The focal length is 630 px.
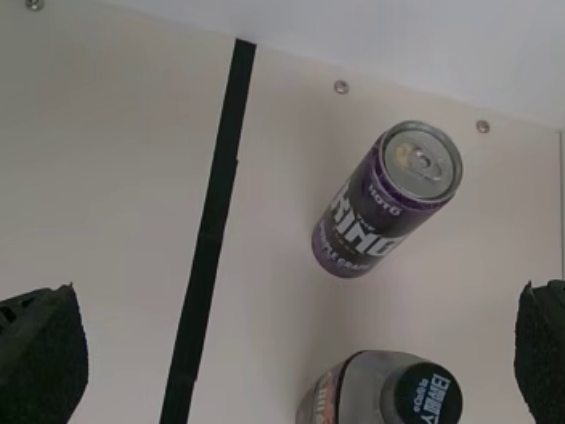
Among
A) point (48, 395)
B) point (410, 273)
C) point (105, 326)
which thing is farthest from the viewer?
point (410, 273)

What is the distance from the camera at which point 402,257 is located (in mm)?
516

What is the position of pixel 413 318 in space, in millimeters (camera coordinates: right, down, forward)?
(106, 86, 498)

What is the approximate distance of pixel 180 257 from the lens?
1.567 feet

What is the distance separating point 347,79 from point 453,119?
0.347ft

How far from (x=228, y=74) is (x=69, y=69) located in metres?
0.124

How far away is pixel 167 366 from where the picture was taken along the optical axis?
445mm

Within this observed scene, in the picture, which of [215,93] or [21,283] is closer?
[21,283]

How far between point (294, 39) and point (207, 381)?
0.967 feet

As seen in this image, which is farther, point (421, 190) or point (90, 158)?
point (90, 158)

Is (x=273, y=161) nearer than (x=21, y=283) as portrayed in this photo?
No

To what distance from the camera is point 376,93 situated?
0.575 meters

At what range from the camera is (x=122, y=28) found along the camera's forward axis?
1.786ft

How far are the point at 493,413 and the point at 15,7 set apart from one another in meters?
0.498

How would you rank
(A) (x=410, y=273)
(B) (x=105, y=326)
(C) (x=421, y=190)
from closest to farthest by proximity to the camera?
(C) (x=421, y=190), (B) (x=105, y=326), (A) (x=410, y=273)

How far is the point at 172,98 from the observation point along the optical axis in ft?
1.733

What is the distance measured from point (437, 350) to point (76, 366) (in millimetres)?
424

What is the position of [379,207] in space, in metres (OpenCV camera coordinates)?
(0.060, -0.002, 0.386)

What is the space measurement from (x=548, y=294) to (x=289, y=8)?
18.03 inches

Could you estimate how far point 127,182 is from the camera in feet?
1.616

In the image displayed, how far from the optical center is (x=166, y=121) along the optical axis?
51.9 cm

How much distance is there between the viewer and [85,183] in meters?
0.485

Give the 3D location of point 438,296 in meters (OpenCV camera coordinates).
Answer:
(0.130, 0.070, 0.510)
